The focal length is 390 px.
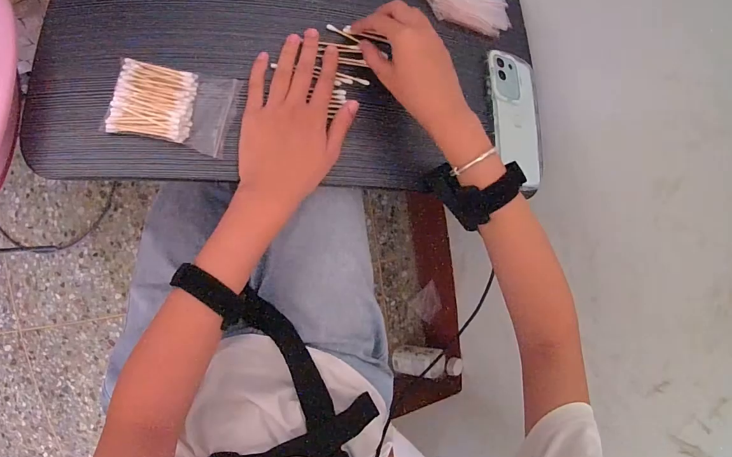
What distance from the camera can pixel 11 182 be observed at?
1.934ft

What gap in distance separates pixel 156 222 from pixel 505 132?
455 mm

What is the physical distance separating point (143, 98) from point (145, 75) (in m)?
0.022

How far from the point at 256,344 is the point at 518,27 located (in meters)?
0.519

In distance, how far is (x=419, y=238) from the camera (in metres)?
0.913

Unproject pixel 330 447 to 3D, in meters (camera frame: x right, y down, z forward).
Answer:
(-0.028, 0.209, 0.330)

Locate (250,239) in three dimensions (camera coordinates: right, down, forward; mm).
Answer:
(-90, 9, 297)

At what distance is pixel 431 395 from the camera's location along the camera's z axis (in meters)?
0.782

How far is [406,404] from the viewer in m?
0.766

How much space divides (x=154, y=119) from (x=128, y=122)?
24mm

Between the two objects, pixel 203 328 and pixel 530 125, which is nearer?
pixel 203 328

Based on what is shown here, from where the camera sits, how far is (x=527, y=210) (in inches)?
12.71

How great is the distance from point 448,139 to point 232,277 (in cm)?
21.1

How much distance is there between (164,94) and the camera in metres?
0.283

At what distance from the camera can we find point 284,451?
1.046 feet

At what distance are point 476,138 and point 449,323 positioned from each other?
588 millimetres

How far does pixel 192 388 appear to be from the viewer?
27.0 centimetres

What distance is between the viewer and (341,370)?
40.0 cm

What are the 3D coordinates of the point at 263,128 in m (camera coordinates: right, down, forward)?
(-0.085, -0.085, 0.314)
